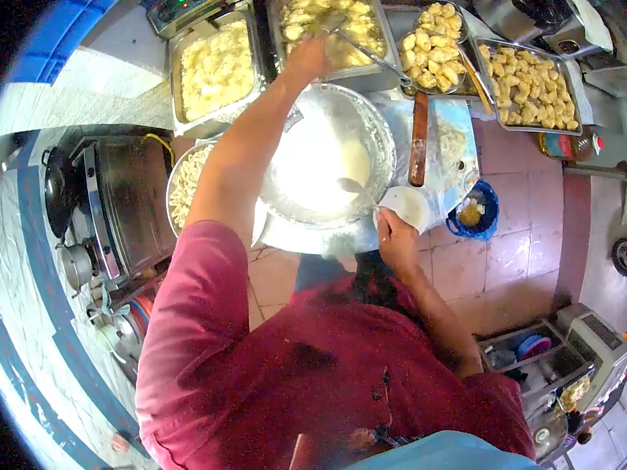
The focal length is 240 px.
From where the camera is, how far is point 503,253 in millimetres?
1265

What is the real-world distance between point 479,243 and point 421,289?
4.078 ft

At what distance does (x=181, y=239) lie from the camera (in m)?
0.213

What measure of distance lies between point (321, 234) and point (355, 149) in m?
0.275

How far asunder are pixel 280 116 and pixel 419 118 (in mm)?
339

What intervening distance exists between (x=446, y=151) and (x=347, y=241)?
41.8cm

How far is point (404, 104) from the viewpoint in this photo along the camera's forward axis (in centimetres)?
58.6

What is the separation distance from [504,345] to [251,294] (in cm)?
180.2

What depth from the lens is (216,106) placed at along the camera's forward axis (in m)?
0.520

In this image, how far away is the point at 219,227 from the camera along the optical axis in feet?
0.721

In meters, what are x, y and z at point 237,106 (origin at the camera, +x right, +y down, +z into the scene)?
(-0.183, -0.299, 0.487)

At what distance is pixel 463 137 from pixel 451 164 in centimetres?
9.8

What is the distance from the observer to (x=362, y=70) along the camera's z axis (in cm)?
44.1

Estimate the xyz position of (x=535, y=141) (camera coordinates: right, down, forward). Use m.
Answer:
(1.385, -0.636, 0.945)

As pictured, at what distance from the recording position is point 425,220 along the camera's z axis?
2.187 feet

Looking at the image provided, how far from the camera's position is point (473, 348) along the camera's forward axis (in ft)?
3.920

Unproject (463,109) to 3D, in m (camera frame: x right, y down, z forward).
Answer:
(0.446, -0.398, 0.560)

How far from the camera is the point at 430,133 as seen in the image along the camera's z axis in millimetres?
605
